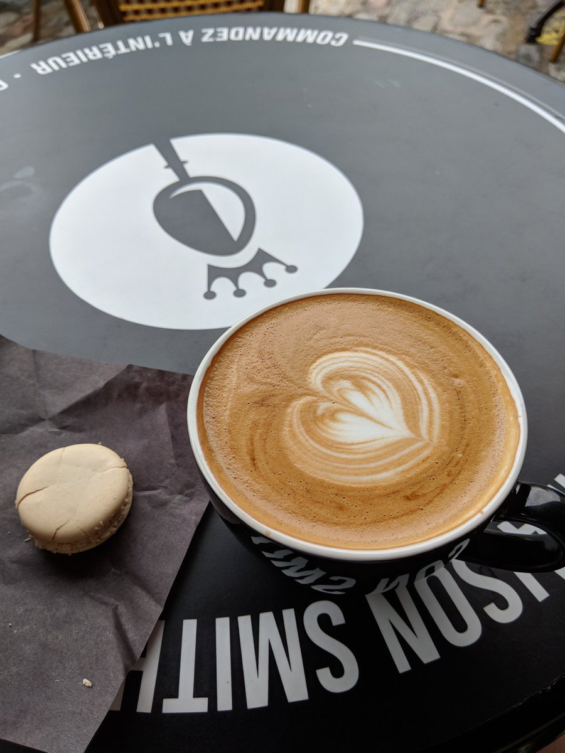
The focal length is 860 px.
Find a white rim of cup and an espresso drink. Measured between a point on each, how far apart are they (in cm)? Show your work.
White rim of cup: pixel (338, 550), depth ≈ 24.6 cm
Espresso drink: pixel (356, 421), depth ≈ 28.6 cm
Difference in the image plane ≈ 3.6 cm
Depth difference = 28.6 - 24.6 = 4.0 cm
Distance = √(difference in the image plane² + depth difference²) = √(3.6² + 4.0²) = 5.4 cm
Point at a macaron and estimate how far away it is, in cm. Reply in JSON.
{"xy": [75, 497], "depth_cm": 30.5}
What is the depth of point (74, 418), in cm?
33.3
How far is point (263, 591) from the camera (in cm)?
28.6
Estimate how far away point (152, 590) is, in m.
0.28
